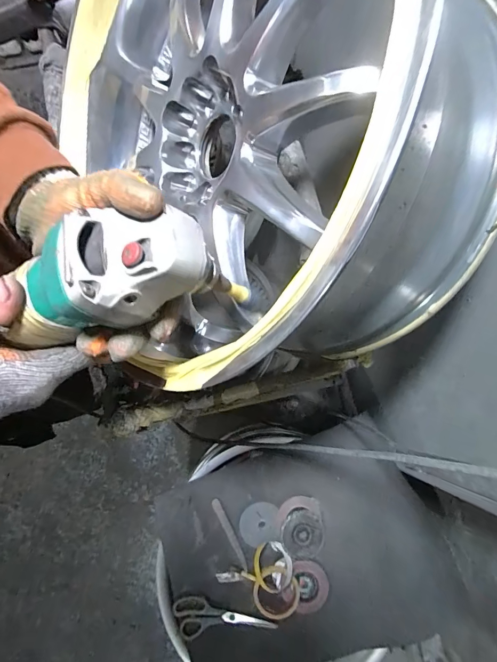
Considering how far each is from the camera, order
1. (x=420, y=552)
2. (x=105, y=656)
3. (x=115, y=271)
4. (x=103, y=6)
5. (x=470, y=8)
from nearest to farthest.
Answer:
(x=115, y=271)
(x=470, y=8)
(x=103, y=6)
(x=420, y=552)
(x=105, y=656)

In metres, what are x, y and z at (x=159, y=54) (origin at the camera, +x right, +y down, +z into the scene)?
(-0.114, -0.353, 0.451)

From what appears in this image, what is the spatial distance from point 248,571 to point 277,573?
0.191ft

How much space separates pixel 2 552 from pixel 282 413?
0.90m

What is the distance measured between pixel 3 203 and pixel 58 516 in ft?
3.60

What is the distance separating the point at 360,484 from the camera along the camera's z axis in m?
0.71

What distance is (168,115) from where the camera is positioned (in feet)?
1.25

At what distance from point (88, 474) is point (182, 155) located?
102.1 centimetres

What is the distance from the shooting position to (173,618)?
0.66 meters

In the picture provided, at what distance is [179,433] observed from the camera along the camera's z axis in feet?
3.65

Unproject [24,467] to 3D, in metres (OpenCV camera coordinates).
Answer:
(-0.676, 0.412, 1.066)

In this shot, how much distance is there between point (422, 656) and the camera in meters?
0.96

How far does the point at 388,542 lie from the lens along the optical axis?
2.217ft

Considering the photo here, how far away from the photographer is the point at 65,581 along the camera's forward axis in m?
1.01

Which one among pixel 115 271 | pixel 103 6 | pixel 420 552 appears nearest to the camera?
pixel 115 271

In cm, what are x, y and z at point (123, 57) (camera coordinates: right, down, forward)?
(-16.9, -37.2, 48.2)

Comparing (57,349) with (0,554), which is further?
(0,554)

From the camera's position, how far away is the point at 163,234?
0.691 feet

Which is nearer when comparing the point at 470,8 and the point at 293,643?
the point at 470,8

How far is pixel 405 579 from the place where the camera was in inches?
25.84

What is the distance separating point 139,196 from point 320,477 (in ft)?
2.21

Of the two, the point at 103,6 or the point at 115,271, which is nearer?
the point at 115,271

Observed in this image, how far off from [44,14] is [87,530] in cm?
119.2
